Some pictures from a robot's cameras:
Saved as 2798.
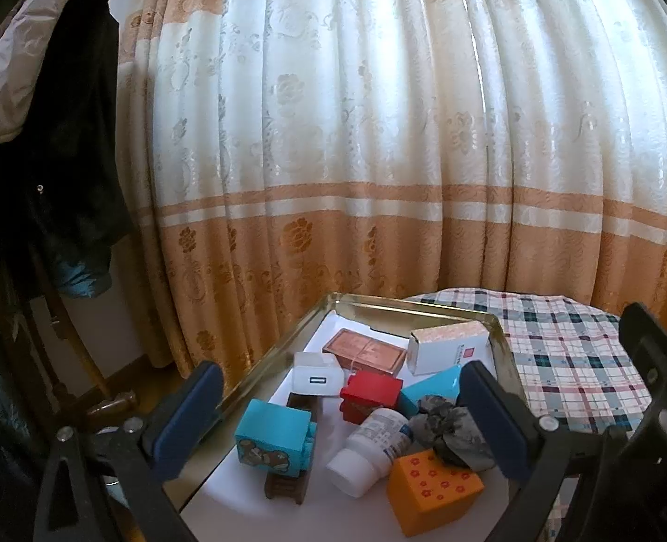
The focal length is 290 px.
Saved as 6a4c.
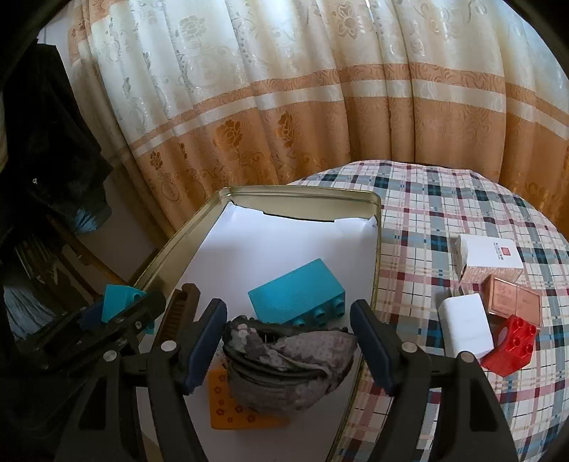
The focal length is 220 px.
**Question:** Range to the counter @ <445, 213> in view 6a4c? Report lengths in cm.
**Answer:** 22.4cm

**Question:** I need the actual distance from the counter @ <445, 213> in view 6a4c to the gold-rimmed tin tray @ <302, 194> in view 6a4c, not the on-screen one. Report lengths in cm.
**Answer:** 18.5cm

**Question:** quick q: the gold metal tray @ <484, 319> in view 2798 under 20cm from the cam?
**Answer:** No

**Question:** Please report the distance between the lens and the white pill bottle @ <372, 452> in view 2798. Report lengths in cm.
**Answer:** 13.6cm

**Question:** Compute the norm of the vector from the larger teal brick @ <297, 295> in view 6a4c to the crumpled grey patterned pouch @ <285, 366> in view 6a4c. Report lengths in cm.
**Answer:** 7.3cm

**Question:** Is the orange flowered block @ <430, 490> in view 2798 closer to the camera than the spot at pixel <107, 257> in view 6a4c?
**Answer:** Yes

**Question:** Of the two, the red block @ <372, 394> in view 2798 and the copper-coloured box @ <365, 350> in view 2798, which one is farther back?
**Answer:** The copper-coloured box

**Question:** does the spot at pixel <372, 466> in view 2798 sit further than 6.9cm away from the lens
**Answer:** Yes

